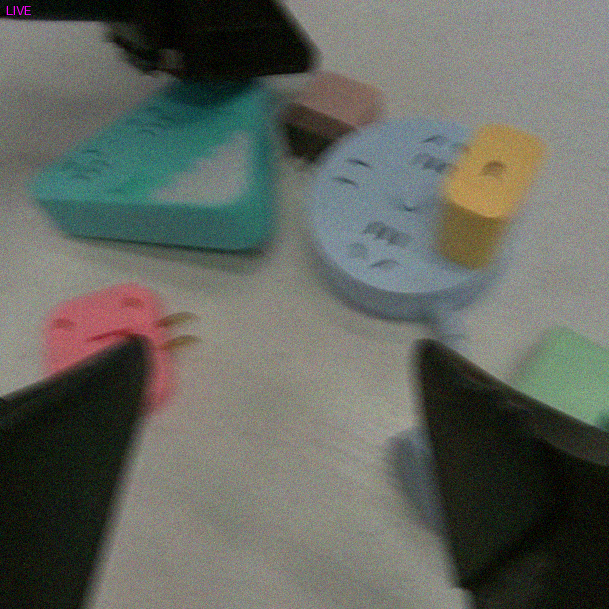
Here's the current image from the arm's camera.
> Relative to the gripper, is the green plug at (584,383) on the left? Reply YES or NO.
NO
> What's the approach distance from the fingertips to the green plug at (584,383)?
2.0 centimeters
